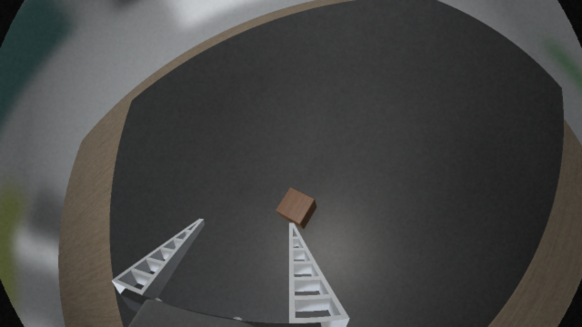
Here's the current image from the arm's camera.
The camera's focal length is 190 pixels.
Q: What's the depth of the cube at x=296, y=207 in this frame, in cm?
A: The cube at x=296, y=207 appears at a camera distance of 17.4cm.
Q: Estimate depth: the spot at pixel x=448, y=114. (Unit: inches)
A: From the viewpoint of this photo, the spot at pixel x=448, y=114 is 8.6in away.
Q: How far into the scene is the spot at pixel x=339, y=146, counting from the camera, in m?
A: The spot at pixel x=339, y=146 lies at roughly 0.229m from the camera.
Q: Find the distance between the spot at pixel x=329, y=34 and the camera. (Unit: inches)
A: The z-distance from the camera to the spot at pixel x=329, y=34 is 15.5in.
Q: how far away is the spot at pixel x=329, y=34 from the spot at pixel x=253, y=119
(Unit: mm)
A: The actual distance between the spot at pixel x=253, y=119 and the spot at pixel x=329, y=34 is close to 311mm.
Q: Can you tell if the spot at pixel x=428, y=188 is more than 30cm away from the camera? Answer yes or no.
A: No
